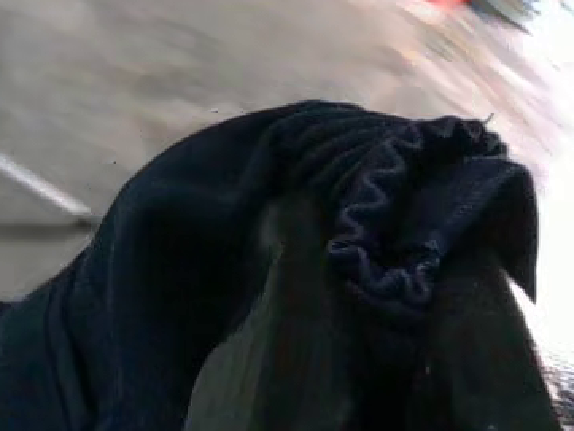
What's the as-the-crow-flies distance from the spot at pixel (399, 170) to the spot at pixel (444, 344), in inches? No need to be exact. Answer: 1 inch
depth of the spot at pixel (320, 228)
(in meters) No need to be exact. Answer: 0.08 meters
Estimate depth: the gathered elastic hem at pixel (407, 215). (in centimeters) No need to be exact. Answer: 8 centimeters
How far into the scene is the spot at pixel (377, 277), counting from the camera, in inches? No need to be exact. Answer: 3 inches
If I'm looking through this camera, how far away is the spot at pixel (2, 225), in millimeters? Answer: 878 millimeters
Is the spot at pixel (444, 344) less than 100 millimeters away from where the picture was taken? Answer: Yes
